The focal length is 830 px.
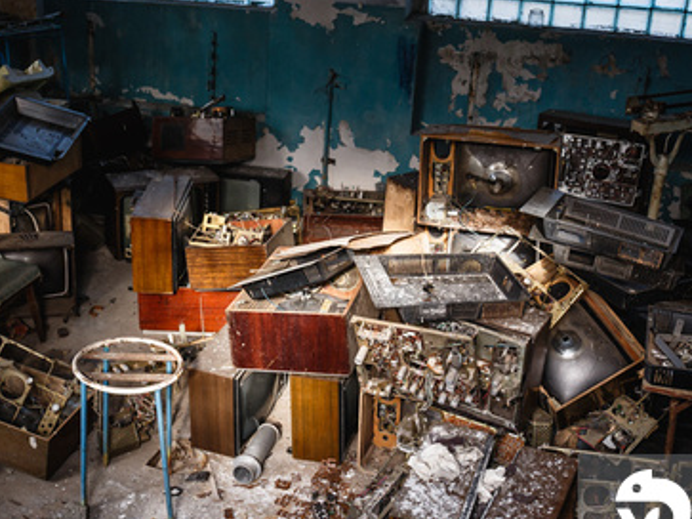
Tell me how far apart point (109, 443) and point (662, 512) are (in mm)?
3357

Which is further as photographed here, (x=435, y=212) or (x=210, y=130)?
(x=210, y=130)

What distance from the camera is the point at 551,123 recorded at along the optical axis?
20.9 feet

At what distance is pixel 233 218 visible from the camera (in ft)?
22.6

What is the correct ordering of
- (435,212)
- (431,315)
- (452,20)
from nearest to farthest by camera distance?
1. (431,315)
2. (435,212)
3. (452,20)

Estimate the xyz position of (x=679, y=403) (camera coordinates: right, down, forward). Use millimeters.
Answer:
(1823, 786, 4748)

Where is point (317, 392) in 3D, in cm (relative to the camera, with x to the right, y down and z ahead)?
(-19, 83, 523)

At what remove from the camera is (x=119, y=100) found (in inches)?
359

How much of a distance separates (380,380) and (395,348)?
0.78 feet

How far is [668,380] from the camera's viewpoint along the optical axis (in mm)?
4661

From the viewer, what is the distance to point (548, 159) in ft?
19.1

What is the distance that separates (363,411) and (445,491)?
1041 mm

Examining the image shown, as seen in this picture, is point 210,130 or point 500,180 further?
point 210,130

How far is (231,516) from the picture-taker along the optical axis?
16.2 ft

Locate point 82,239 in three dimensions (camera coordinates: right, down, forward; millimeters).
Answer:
(-2624, -200, 8038)

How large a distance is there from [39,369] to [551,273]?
11.8 feet

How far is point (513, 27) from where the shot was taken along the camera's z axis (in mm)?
7832

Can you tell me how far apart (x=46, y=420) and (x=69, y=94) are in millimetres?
4588

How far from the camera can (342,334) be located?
4918mm

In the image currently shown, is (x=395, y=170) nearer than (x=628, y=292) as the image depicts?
No

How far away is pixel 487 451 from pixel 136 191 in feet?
14.5

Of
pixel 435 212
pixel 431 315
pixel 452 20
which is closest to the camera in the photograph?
pixel 431 315

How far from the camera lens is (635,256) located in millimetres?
5210
